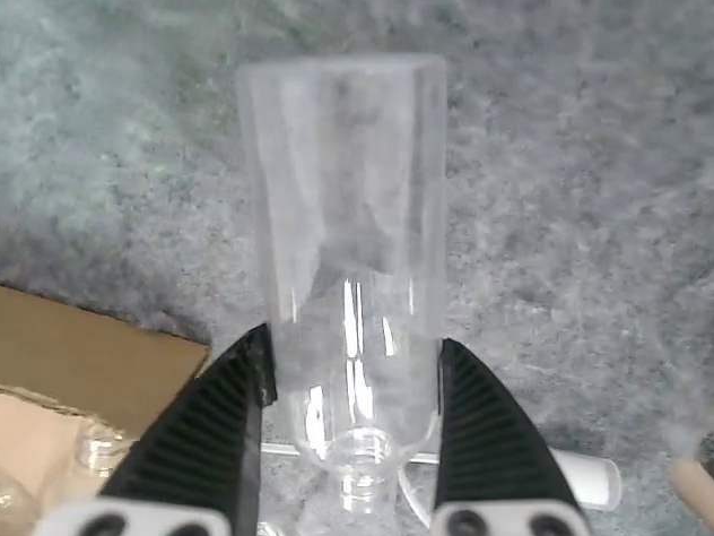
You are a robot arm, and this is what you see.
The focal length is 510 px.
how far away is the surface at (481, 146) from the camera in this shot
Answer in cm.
Around 15.3cm.
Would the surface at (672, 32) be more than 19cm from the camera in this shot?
No
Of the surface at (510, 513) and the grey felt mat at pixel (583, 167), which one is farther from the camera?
It would be the grey felt mat at pixel (583, 167).
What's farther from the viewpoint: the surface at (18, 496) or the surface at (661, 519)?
Looks like the surface at (18, 496).
